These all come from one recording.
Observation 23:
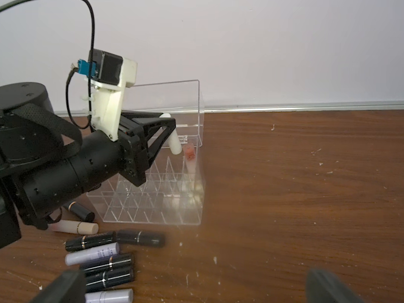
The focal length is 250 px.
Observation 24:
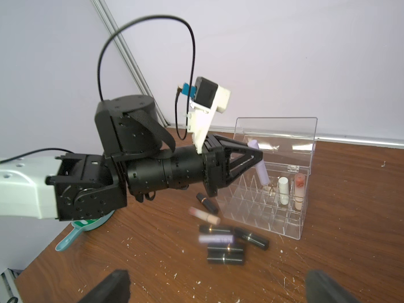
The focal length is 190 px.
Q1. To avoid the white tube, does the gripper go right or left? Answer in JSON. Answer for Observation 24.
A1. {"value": "left"}

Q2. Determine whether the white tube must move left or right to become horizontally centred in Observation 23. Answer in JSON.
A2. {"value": "right"}

